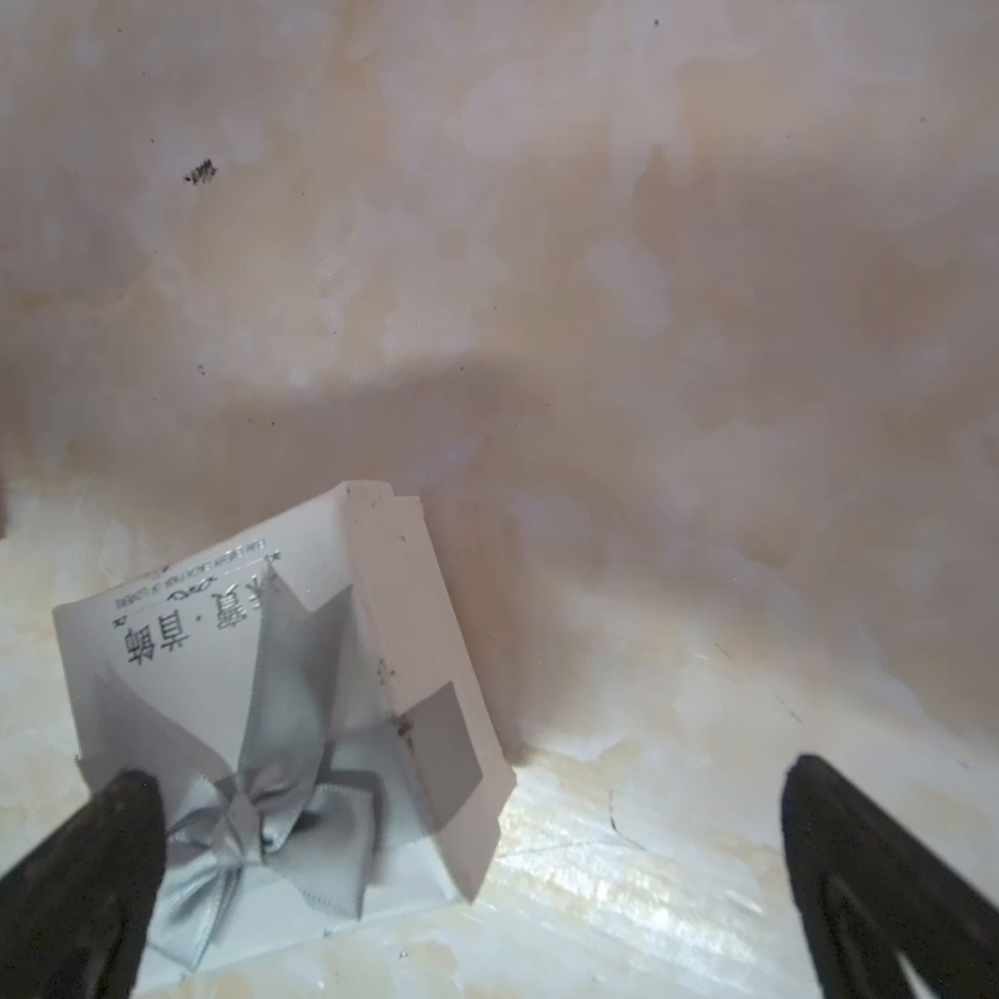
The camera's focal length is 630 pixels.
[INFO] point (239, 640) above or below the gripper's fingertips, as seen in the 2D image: Above
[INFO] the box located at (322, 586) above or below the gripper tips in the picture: Above
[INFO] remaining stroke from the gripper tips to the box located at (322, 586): 4 cm
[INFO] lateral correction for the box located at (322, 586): Left
